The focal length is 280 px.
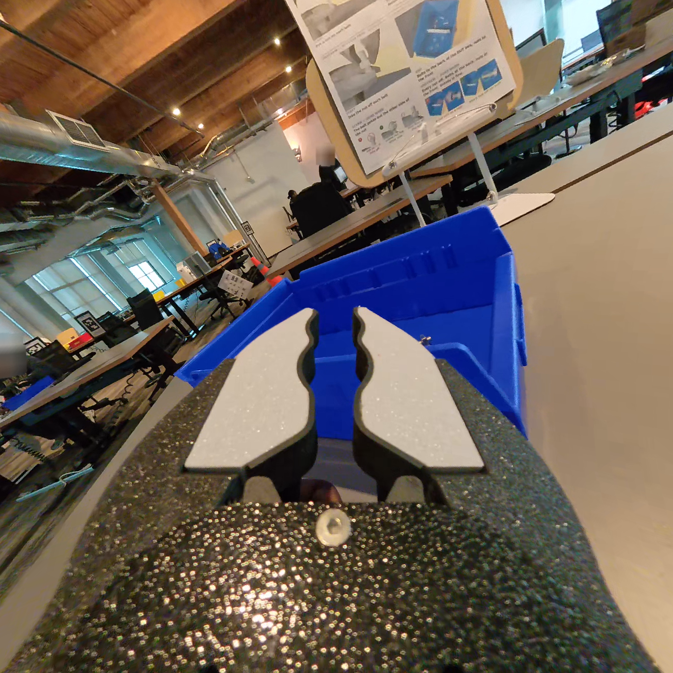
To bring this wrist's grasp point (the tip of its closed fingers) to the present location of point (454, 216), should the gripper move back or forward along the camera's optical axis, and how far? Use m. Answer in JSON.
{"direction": "forward", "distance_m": 0.137}

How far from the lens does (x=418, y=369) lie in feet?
0.30

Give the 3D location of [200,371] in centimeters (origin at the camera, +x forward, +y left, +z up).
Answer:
(27.2, 13.1, -3.4)

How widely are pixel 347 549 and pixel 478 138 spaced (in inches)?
97.23

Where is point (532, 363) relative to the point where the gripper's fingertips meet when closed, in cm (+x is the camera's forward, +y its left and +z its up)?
(8.0, -15.5, -3.1)

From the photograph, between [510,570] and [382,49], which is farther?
[382,49]

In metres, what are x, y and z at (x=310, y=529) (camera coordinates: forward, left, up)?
(0.050, 0.005, -0.034)

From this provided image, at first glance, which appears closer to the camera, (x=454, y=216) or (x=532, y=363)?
(x=532, y=363)

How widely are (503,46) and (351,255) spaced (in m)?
0.48

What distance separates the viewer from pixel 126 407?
11.113ft

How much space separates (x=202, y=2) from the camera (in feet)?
10.30

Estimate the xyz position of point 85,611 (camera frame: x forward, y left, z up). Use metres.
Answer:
(0.043, 0.038, -0.042)

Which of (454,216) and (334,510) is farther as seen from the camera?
(454,216)

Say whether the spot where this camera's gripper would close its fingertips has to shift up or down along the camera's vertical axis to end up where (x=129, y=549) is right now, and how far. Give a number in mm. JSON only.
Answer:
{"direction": "down", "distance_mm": 47}

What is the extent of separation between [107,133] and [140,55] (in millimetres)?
1732

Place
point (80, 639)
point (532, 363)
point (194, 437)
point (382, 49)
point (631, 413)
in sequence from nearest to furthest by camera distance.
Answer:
point (80, 639)
point (194, 437)
point (631, 413)
point (532, 363)
point (382, 49)

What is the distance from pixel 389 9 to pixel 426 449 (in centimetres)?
70.3

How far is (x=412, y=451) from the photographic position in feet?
0.22

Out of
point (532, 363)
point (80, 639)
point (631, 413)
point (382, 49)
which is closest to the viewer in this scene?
point (80, 639)

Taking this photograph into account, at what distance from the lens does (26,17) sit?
2273 mm

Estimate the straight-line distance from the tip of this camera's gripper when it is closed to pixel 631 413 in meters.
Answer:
0.18

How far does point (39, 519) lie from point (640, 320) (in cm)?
337.6

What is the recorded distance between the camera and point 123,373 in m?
2.08

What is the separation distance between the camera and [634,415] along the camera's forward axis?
16.2 cm

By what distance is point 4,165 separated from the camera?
3.77 m

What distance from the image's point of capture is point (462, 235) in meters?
0.29

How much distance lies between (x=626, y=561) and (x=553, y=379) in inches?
4.38
